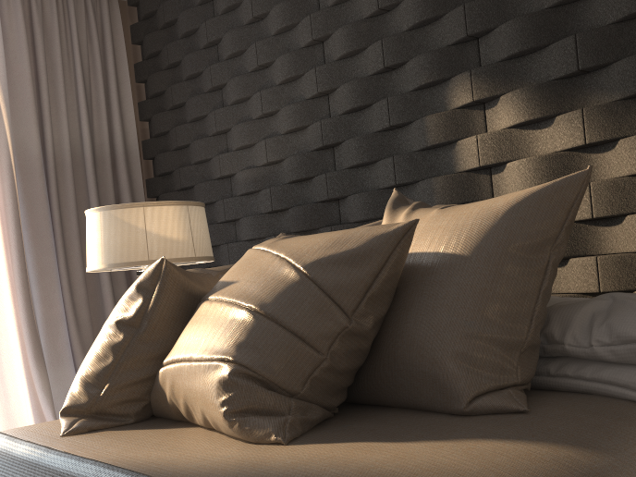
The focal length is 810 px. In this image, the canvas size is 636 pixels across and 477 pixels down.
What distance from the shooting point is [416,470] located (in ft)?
3.95

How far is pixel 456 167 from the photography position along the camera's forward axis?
101 inches

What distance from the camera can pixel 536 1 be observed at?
226cm

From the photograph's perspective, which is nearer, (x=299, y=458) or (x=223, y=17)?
(x=299, y=458)

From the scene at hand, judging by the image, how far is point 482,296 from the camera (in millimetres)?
1586

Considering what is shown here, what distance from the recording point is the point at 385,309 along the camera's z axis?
168cm

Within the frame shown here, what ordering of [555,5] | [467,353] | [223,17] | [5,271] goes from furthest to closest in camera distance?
1. [5,271]
2. [223,17]
3. [555,5]
4. [467,353]

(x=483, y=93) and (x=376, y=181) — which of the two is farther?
(x=376, y=181)

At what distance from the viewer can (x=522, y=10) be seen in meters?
2.31

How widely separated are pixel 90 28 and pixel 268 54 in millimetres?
1459

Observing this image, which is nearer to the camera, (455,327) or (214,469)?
(214,469)

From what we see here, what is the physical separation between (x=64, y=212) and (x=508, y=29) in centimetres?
265

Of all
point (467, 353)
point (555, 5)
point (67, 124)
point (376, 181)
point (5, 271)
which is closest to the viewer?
point (467, 353)

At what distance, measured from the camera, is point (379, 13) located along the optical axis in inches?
112

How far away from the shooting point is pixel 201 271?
2153mm

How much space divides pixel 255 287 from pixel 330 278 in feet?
0.52

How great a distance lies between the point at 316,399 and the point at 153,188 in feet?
9.63

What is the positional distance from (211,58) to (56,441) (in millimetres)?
2362

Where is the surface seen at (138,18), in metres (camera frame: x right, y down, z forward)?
(-0.91, -1.14, 4.47)

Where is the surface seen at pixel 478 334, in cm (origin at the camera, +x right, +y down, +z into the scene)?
(31, 19, 156)

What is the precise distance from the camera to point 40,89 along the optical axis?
4.22 m

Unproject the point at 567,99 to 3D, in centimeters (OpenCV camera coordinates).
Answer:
(68, -39, 218)

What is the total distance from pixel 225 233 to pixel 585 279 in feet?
6.70
